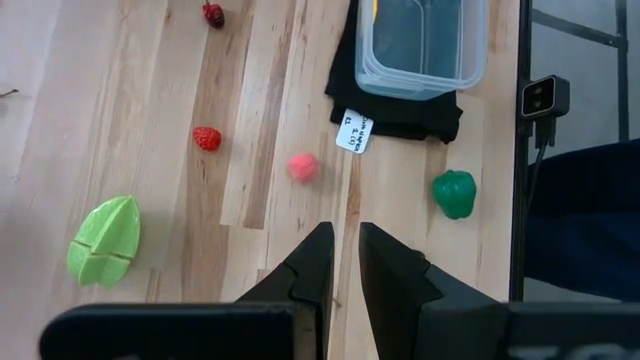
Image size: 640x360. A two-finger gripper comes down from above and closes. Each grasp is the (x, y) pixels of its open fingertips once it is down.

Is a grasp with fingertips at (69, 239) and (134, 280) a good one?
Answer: Yes

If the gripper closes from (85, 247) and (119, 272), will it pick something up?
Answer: No

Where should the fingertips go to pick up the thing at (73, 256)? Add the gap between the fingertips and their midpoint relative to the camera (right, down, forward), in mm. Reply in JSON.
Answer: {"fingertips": [[76, 222], [154, 252]], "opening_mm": 70, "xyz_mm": [-186, 49, 291]}

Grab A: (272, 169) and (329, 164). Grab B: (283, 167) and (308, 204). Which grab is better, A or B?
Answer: A

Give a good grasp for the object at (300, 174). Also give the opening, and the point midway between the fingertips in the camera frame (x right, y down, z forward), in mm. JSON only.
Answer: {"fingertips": [[288, 149], [313, 185]], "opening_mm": 47, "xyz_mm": [-22, -16, 349]}

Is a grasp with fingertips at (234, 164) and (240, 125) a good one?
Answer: No

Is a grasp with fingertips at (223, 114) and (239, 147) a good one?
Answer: No

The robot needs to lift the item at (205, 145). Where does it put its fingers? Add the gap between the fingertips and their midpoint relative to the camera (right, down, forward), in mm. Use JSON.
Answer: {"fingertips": [[204, 160], [209, 120]], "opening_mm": 41, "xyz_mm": [-117, -43, 327]}

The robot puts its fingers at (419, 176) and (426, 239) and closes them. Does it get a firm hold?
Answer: No

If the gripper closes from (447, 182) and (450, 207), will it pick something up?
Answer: No

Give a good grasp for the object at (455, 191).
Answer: [[444, 160], [453, 230]]

